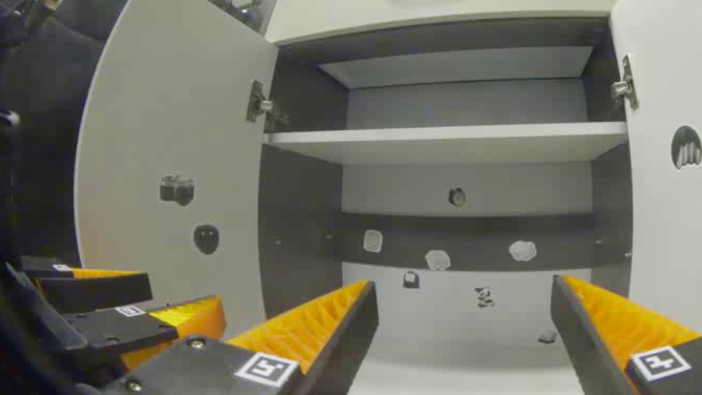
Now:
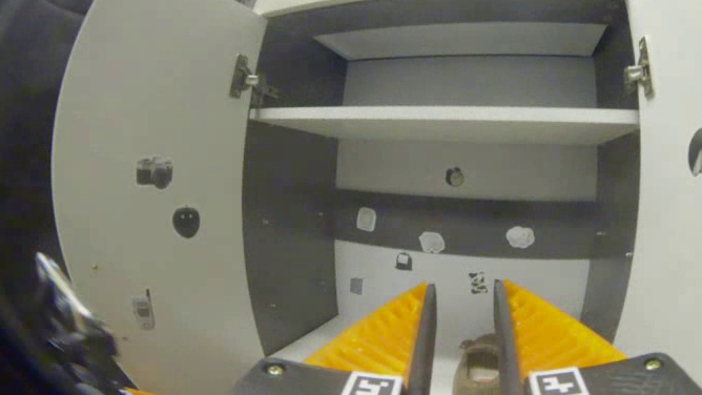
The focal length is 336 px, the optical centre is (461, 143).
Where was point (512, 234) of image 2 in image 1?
[515, 248]
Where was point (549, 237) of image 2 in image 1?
[550, 250]
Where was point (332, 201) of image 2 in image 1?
[339, 224]
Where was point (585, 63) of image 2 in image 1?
[575, 84]
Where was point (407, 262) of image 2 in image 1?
[414, 280]
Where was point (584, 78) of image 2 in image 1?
[575, 97]
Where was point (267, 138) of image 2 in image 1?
[279, 163]
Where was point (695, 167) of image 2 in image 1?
[678, 161]
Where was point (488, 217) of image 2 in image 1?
[490, 234]
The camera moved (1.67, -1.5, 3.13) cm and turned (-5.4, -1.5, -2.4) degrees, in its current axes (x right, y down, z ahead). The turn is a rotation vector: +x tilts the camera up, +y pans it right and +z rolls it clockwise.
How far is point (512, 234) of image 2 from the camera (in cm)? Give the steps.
In image 1: (515, 248)
Lens distortion: too large to triangulate
Estimated depth ≈ 59.4 cm
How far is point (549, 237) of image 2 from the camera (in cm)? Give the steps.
In image 1: (550, 250)
Lens distortion: too large to triangulate
Estimated depth ≈ 58.4 cm
